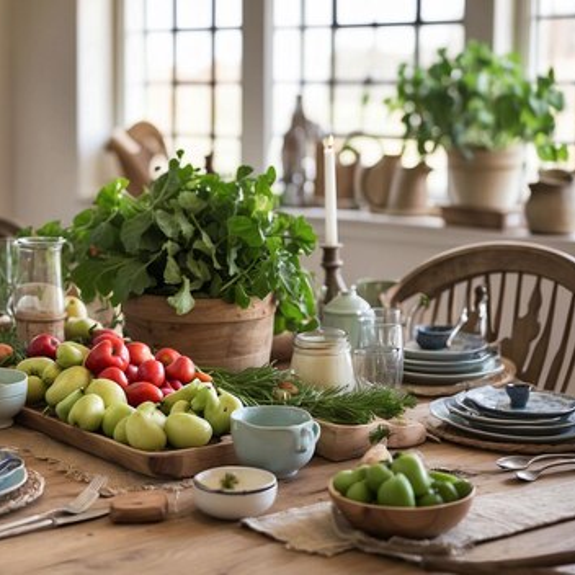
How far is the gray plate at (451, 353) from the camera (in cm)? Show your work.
Endpoints: (404, 350), (488, 344)
Physical span ≈ 15.5 cm
Span in pixels = sqrt((488 - 404)^2 + (350 - 344)^2) = 84 px
Focal length ≈ 1380 px
Distance = focal length * physical span / span in pixels = 1380 * 15.5 / 84 = 254.6 cm
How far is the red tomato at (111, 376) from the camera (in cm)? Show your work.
Endpoints: (99, 373), (128, 385)
Physical span ≈ 4.8 cm
Span in pixels = sqrt((128 - 99)^2 + (385 - 373)^2) = 31 px
Distance = focal length * physical span / span in pixels = 1380 * 4.8 / 31 = 213.7 cm
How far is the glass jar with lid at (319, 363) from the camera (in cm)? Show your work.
Endpoints: (290, 362), (353, 362)
Physical span ≈ 10.0 cm
Span in pixels = 353 - 290 = 63 px
Distance = focal length * physical span / span in pixels = 1380 * 10.0 / 63 = 219.0 cm
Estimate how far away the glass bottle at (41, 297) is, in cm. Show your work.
Endpoints: (24, 237), (27, 345)
Physical span ≈ 18.9 cm
Span in pixels = sqrt((27 - 24)^2 + (345 - 237)^2) = 108 px
Distance = focal length * physical span / span in pixels = 1380 * 18.9 / 108 = 241.5 cm
